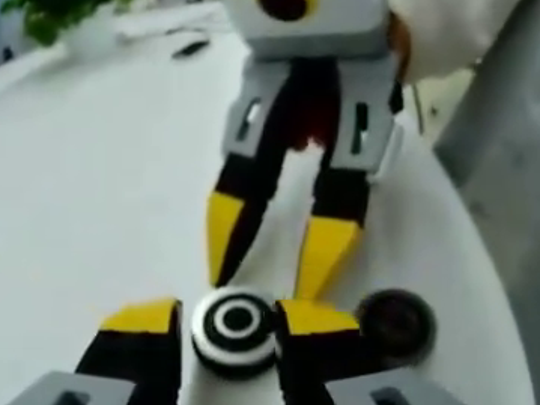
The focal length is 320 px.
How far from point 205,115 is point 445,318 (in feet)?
0.972

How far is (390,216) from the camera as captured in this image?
208 mm

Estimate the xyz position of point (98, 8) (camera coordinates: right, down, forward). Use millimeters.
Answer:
(-380, -431, 547)

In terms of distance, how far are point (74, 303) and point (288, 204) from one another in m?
0.151

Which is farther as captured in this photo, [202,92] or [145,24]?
[145,24]

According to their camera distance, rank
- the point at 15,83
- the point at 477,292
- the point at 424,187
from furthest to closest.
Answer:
the point at 15,83 → the point at 424,187 → the point at 477,292

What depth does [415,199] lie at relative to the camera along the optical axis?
8.68 inches

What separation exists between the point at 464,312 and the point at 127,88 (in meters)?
0.485

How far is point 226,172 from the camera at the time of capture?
0.540 ft

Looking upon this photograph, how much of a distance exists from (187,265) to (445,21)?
251 millimetres

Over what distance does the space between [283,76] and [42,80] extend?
0.638 metres

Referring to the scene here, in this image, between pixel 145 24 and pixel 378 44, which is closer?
pixel 378 44

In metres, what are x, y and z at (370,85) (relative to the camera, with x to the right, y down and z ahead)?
(0.050, -0.054, 0.141)

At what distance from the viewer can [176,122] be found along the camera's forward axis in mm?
323

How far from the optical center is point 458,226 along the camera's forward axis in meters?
0.196

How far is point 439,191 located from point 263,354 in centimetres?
18.1

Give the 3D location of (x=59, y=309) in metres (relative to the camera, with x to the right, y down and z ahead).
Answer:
(-0.115, 0.067, 0.147)

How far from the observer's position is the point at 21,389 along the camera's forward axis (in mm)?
105

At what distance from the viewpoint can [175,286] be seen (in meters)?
0.168

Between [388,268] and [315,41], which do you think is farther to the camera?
[388,268]

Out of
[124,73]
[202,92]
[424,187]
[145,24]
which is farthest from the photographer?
[145,24]

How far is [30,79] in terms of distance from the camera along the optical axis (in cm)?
55.7

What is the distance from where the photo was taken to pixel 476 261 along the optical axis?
0.564 feet
